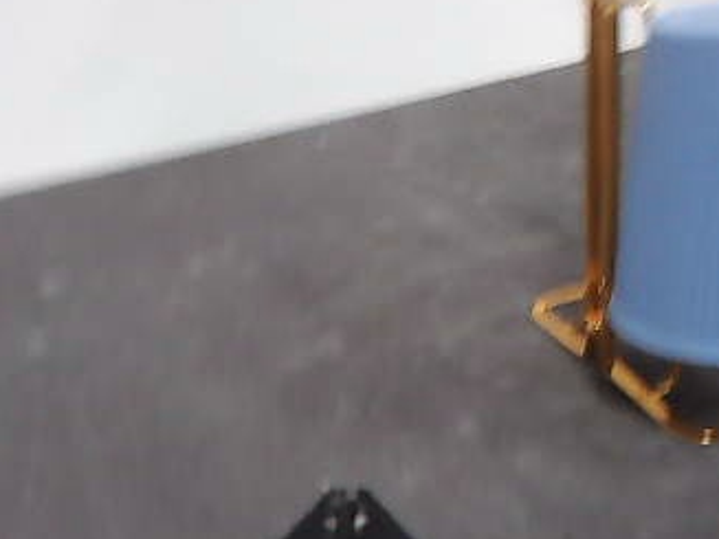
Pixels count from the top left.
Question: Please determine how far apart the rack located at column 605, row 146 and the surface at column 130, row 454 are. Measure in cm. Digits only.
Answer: 21.9

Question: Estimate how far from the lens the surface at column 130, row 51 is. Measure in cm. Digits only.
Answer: 71.8

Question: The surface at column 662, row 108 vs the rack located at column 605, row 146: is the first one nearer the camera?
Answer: yes

